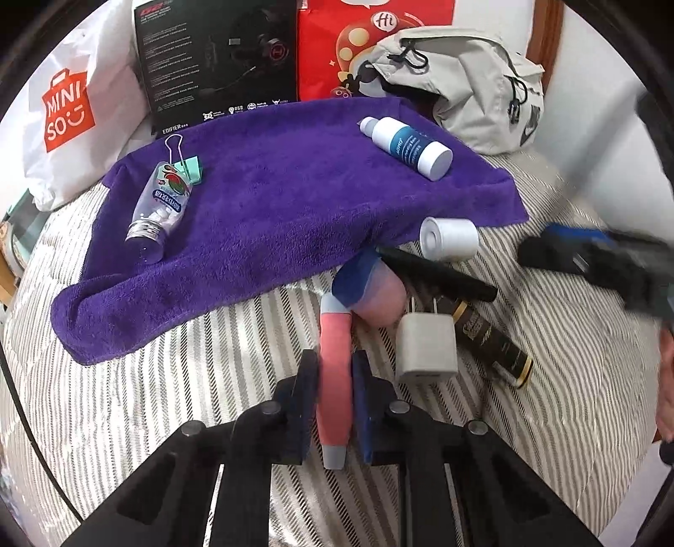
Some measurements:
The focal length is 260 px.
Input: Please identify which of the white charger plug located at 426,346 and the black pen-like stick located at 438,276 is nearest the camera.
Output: The white charger plug is in front.
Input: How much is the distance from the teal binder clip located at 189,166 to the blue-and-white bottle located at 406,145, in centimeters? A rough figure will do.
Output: I'd say 20 cm.
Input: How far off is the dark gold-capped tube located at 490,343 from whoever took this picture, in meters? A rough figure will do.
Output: Roughly 0.12 m.
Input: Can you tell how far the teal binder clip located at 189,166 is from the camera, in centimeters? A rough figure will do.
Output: It's roughly 19 cm from the lens.
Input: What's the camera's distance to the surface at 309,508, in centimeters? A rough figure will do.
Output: The depth is 9 cm.
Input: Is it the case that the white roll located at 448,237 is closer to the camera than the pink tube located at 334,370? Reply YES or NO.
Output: NO
